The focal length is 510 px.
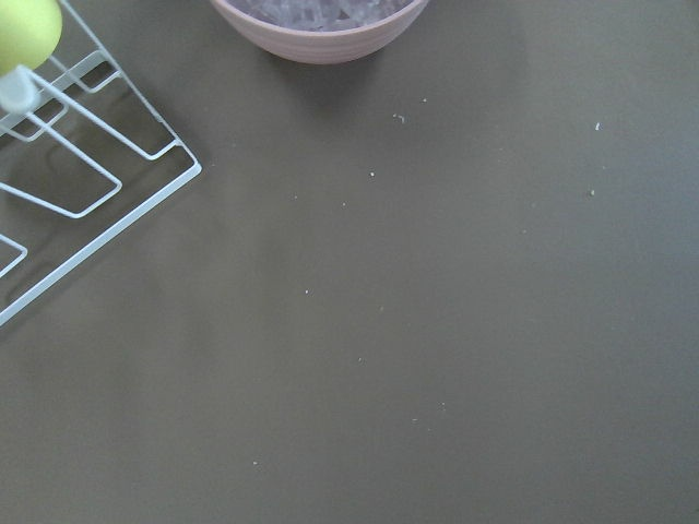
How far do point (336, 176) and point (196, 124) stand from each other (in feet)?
0.401

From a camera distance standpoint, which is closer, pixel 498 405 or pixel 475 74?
pixel 498 405

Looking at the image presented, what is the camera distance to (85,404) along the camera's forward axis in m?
0.374

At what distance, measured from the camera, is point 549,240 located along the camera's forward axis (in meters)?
0.408

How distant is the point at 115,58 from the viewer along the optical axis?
0.421 m

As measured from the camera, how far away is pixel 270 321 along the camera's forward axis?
1.276 ft

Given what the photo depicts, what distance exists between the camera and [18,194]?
0.361 metres

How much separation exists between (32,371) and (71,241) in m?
0.101

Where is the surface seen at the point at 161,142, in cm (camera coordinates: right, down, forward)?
(-15.2, -9.9, 40.8)

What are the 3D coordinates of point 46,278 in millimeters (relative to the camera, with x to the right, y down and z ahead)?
(-229, 11, 383)

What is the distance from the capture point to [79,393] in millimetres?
375

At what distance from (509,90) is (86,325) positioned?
38.9 cm

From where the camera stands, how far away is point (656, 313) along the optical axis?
0.401 metres

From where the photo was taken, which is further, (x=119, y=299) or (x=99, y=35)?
(x=99, y=35)

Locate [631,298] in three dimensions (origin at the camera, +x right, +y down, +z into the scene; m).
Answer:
(0.223, 0.027, 0.402)

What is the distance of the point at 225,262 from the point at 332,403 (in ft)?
0.445

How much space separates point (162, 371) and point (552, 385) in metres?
0.295

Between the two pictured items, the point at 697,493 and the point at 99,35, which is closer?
the point at 697,493

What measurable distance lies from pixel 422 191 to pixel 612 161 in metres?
0.162

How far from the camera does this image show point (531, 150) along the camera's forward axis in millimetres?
421

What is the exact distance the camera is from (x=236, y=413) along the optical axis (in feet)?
1.236
